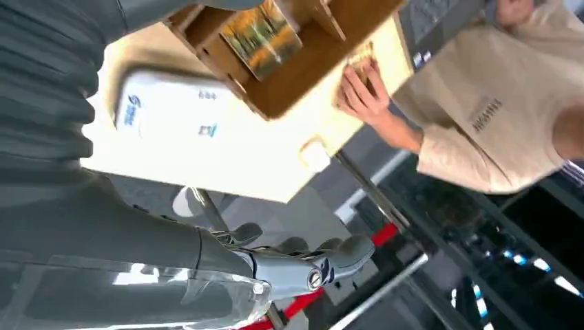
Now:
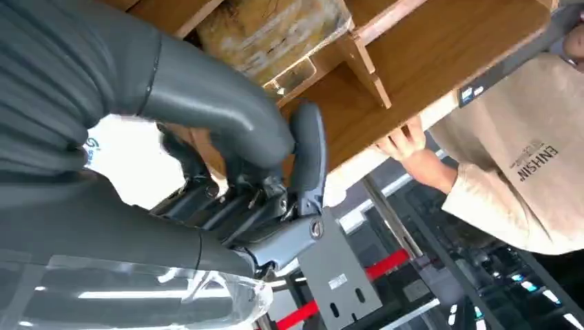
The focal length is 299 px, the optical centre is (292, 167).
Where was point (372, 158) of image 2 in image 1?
[348, 125]
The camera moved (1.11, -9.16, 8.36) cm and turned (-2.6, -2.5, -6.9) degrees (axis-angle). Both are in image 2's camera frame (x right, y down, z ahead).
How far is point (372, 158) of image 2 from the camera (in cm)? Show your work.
Match in image 1: (348, 125)
Lens distortion: small
Without the rotation = (348, 125) rotated by (2.6, 2.5, 6.9) degrees = (368, 119)
Parallax in y = 119 - 158 = -39 px
Pixels from centre = 119 - 167 = -48 px
Depth = (focal length · move down - pixels from centre · move ahead) / parallax = (299 · (-9.16) - (-48) · 8.36) / (-39) = (-2738.84 - (-401.28)) / (-39) = -2337.56 / (-39) = 59.9 cm
